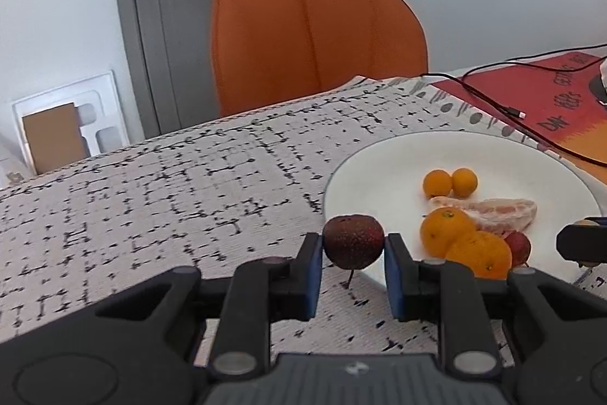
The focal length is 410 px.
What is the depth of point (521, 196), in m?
0.326
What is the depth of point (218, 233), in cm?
30.4
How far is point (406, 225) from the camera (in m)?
0.308
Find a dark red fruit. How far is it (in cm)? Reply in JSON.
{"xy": [352, 239], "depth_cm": 14.3}
